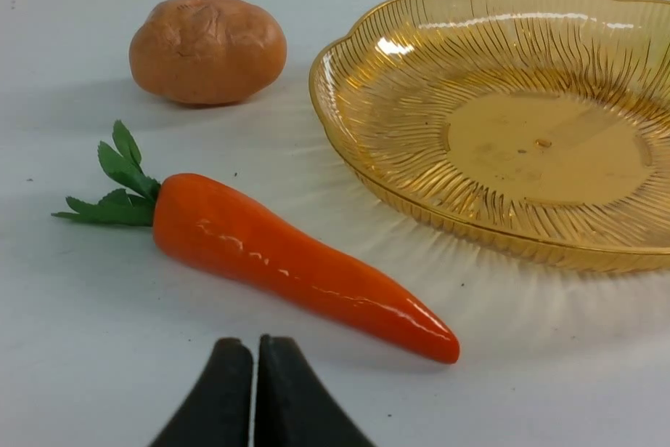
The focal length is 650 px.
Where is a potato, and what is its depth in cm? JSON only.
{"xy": [209, 49], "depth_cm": 37.0}
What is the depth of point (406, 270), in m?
0.302
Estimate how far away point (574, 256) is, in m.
0.271
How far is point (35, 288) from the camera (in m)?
0.300
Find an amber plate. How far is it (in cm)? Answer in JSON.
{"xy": [506, 93], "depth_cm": 39.4}
